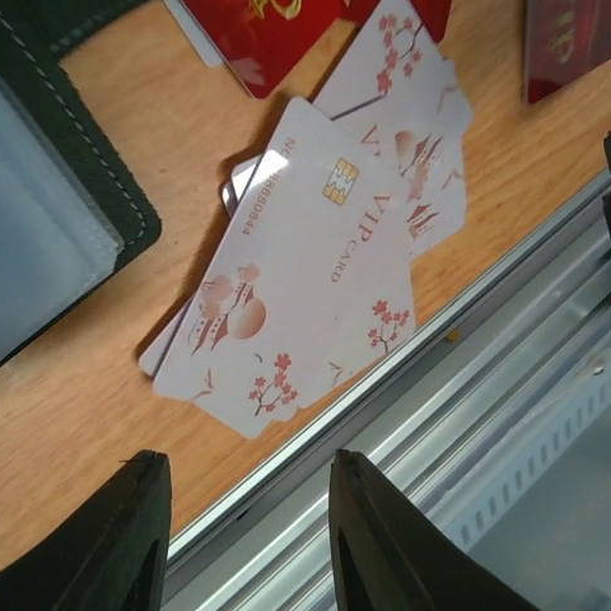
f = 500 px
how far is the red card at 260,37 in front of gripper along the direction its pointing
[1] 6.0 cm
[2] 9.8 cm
[1] 6.0 cm
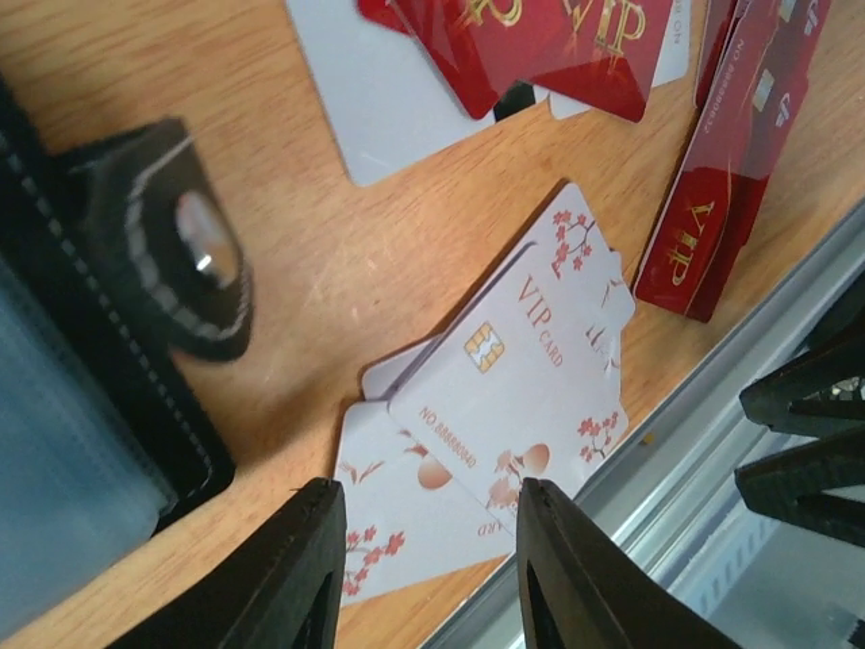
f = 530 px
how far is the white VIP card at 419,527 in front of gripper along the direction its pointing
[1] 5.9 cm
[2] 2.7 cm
[2] 2.7 cm
